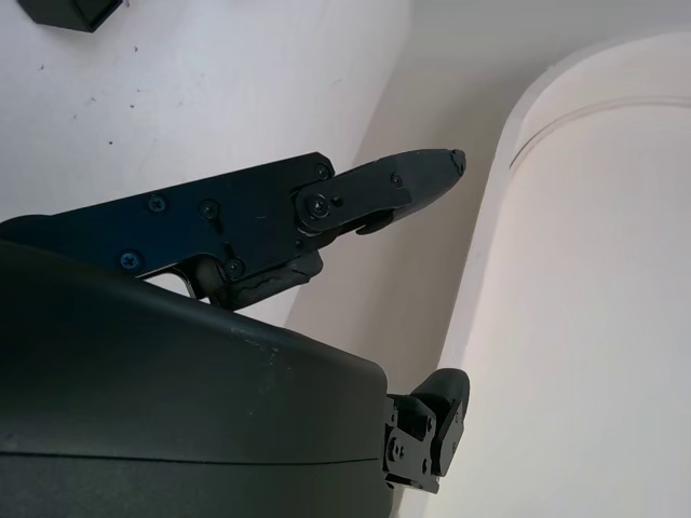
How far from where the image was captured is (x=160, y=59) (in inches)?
11.58

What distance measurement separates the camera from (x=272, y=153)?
0.47 meters

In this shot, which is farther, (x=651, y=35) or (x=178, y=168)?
(x=651, y=35)

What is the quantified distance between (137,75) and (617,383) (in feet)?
2.62

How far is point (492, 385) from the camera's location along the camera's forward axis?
734 mm

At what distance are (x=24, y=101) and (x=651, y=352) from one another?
0.88 meters

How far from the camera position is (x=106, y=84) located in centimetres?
26.2

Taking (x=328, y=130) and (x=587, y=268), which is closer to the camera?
(x=328, y=130)

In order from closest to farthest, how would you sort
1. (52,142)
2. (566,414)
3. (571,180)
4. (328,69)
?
(52,142) < (328,69) < (566,414) < (571,180)

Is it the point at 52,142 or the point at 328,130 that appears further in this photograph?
the point at 328,130

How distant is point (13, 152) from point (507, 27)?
44.37 inches

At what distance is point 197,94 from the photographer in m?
0.34

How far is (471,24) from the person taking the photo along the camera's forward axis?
1070 mm

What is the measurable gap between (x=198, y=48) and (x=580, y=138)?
34.17 inches

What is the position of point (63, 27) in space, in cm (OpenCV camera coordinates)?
(-14.3, -11.4, 20.7)

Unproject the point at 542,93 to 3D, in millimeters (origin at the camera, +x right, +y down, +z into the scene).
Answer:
(359, -319, 804)

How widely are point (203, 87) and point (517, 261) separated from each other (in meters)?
0.67

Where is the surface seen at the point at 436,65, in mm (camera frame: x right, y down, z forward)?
(202, -479, 1039)

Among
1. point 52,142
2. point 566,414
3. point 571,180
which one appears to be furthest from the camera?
point 571,180

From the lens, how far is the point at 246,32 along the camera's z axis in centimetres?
37.2

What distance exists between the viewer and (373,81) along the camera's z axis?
728 mm

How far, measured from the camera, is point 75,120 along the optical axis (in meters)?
0.25

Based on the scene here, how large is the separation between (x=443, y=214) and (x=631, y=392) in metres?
0.45
